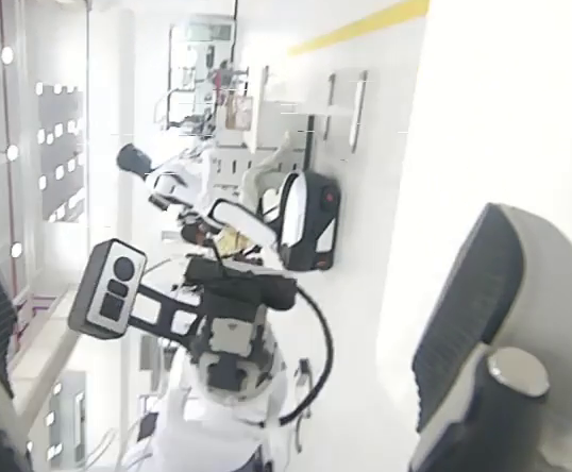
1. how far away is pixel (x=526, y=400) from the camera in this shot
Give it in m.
0.077
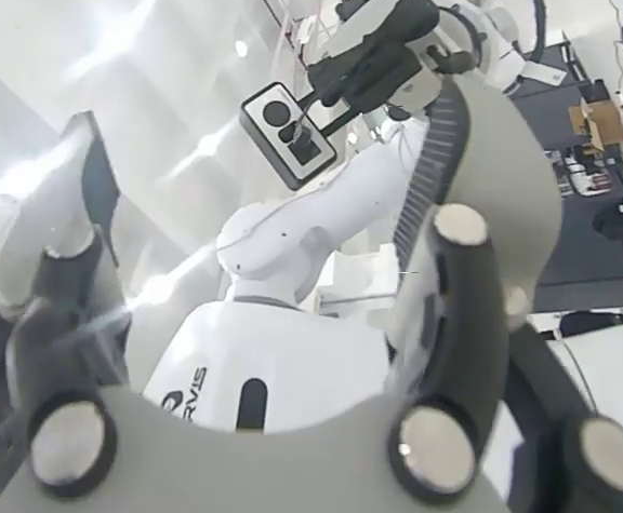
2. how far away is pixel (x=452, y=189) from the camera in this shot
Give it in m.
0.091
